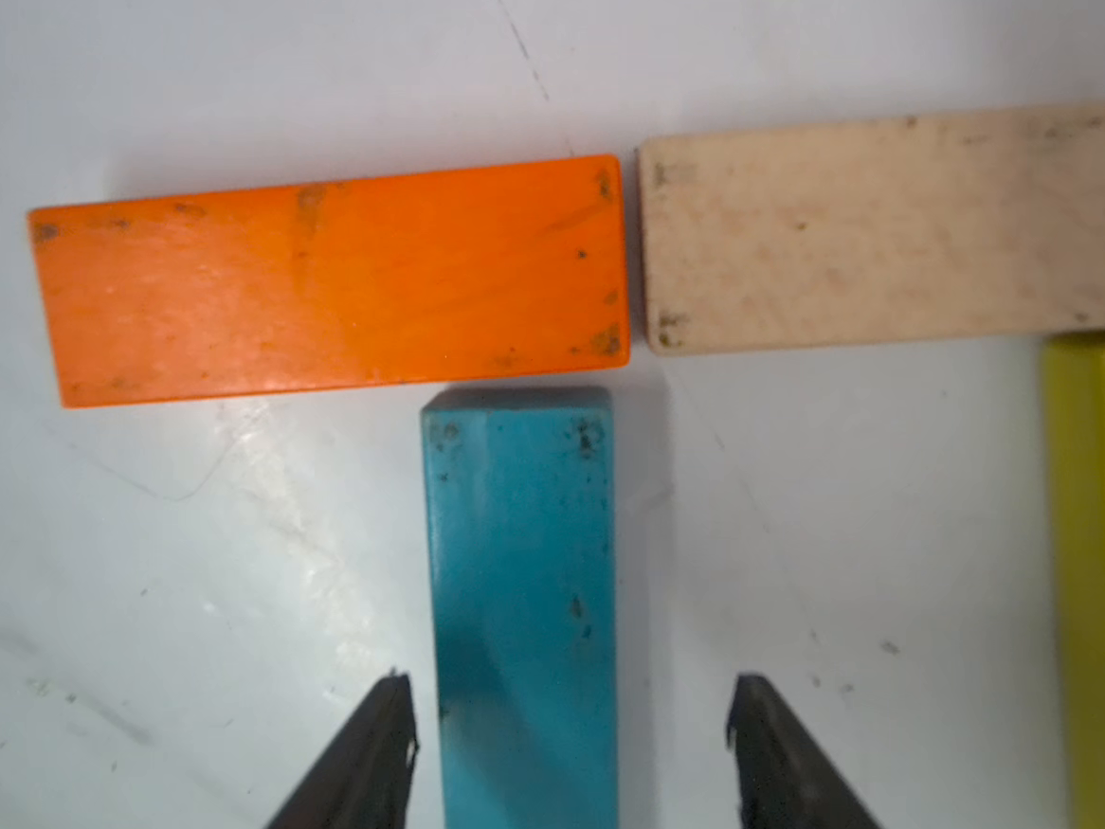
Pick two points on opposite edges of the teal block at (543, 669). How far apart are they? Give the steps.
True size ≈ 2.8 cm
Edge pixels: (436, 671), (617, 668)
Size in pixels = √((617 − 436)² + (671 − 668)²) = 181 px
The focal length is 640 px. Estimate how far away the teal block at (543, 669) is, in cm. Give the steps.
Depth = focal length × true size ÷ size in pixels = 640 × 2.8 ÷ 181 = 9.9 cm
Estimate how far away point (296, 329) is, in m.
0.091
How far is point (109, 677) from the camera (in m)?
0.116
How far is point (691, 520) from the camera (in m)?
0.109
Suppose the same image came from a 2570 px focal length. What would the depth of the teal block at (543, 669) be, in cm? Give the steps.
Depth = focal length × true size ÷ size in pixels = 2570 × 2.8 ÷ 181 = 39.8 cm
